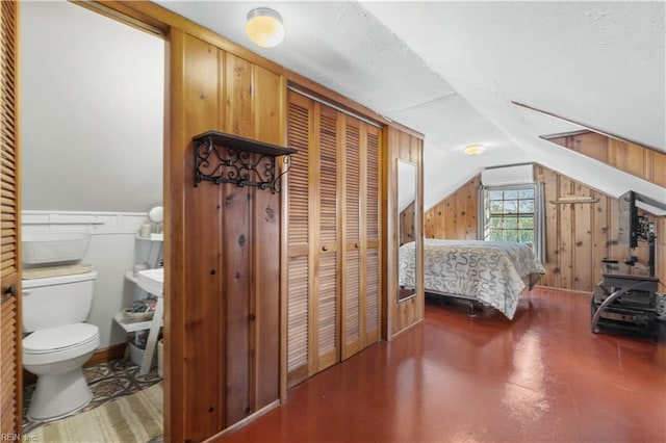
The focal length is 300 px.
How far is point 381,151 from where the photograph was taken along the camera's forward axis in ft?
9.57

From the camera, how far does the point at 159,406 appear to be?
192 cm

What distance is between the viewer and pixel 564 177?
520 centimetres

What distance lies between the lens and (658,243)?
4297 mm

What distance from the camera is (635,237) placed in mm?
3264

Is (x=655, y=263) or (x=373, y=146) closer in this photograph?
(x=373, y=146)

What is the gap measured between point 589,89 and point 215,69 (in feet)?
5.94

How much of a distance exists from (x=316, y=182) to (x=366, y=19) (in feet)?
3.53

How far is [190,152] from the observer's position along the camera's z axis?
4.93 ft

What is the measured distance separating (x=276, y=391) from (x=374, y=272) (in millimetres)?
1327

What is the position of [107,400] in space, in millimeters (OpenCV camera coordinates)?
(-1451, 1156, 1956)

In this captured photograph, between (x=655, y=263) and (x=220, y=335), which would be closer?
(x=220, y=335)

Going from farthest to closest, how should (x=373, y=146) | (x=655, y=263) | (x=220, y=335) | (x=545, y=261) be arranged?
(x=545, y=261), (x=655, y=263), (x=373, y=146), (x=220, y=335)

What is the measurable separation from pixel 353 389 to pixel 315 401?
0.29 m

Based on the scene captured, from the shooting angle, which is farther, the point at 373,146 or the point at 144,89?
the point at 373,146

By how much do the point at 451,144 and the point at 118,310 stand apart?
4110 mm

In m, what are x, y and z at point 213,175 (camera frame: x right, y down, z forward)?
(-0.62, -0.24, 1.59)

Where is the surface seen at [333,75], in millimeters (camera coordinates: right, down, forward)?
(4, -984, 2045)

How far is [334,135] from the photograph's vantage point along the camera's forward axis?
239cm

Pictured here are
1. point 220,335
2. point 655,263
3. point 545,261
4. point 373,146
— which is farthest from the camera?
point 545,261

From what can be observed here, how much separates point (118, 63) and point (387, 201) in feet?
7.37

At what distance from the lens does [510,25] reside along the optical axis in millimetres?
1071

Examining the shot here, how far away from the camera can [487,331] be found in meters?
3.29
